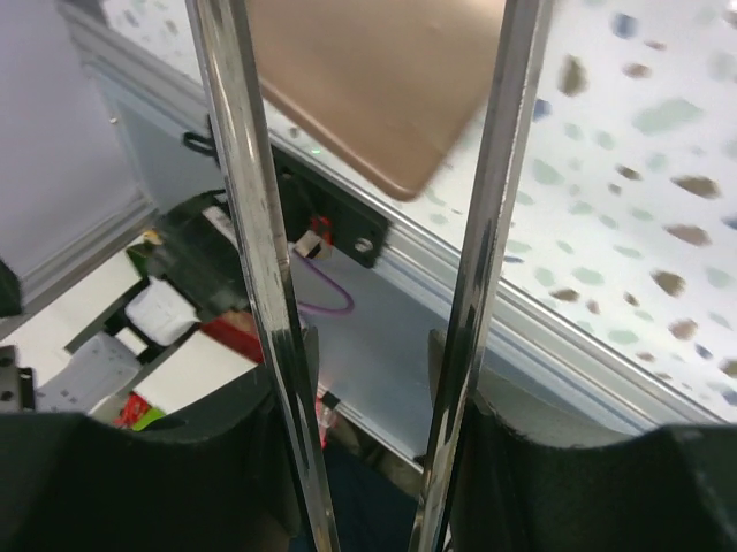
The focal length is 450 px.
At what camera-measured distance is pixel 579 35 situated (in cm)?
20.5

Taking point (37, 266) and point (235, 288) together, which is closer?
point (235, 288)

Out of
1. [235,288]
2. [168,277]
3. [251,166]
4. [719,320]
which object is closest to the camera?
[251,166]

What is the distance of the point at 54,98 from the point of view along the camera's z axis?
0.476 metres

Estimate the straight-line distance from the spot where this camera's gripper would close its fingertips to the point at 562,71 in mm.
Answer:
168

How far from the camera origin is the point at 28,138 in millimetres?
476

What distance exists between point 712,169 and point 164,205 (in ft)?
2.072

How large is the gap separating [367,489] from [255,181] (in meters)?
1.115

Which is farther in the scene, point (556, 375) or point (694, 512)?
point (556, 375)

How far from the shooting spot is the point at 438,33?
0.241m

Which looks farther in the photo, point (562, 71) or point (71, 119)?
point (71, 119)

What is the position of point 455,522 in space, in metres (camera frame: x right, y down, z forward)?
(0.017, 0.051, 0.096)

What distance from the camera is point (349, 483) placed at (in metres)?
1.065

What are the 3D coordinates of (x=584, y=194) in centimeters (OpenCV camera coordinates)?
(11.9, -5.1, 26.0)

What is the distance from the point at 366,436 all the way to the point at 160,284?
0.855m

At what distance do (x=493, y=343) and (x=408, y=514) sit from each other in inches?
32.06

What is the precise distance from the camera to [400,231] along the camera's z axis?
38.0 cm

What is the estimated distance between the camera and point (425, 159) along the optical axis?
30.7 centimetres

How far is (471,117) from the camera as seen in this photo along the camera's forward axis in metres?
0.265

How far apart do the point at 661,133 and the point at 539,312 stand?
0.167 meters

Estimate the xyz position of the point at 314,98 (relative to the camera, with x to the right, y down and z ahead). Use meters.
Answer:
(-0.045, -0.134, 0.328)

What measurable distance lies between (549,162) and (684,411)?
225 millimetres

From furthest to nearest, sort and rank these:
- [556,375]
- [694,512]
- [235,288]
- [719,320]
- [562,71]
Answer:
[556,375] > [235,288] > [719,320] > [562,71] > [694,512]

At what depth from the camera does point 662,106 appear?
0.675 ft

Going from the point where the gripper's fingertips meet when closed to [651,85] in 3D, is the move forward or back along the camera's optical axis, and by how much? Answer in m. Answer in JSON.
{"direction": "forward", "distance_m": 0.053}

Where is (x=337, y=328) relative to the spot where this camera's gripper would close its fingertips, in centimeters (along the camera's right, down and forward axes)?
(-5.0, 4.1, 43.7)

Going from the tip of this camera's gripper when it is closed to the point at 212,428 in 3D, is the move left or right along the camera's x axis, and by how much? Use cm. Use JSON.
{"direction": "left", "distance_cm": 2.3}
